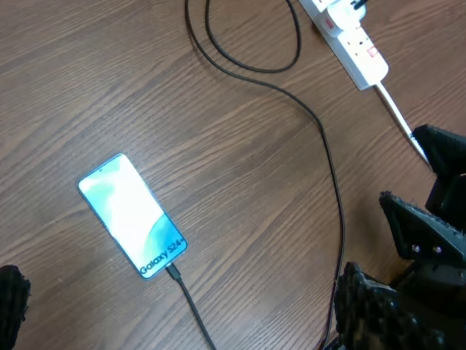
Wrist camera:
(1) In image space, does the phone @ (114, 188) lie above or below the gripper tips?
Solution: above
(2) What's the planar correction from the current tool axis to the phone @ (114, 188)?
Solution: left 9.6 cm, down 14.7 cm
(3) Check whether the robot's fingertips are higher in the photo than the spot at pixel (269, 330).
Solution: yes
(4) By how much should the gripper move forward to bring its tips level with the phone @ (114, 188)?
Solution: approx. 31.3 cm
